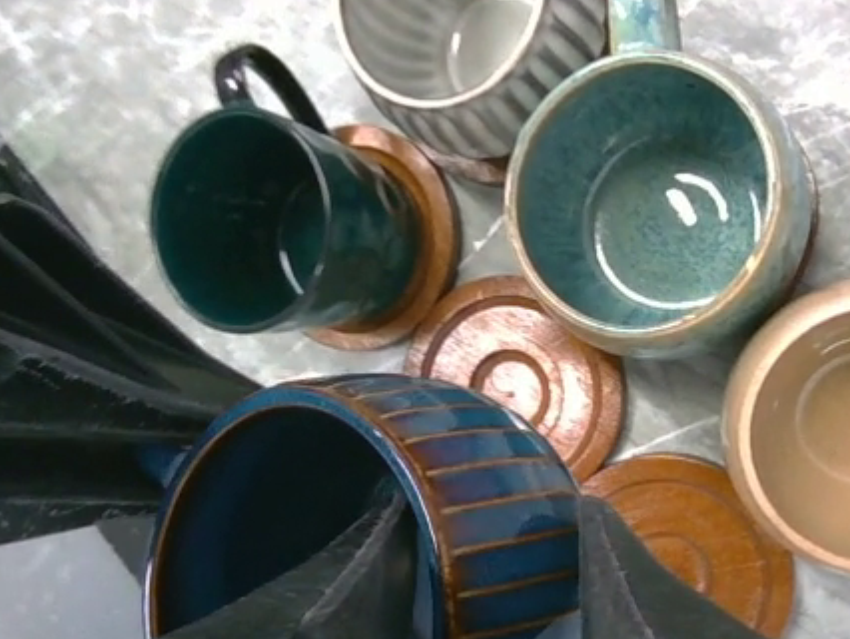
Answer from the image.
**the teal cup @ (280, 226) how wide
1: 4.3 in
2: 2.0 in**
1

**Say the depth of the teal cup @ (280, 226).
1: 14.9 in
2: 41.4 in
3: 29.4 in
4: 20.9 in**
1

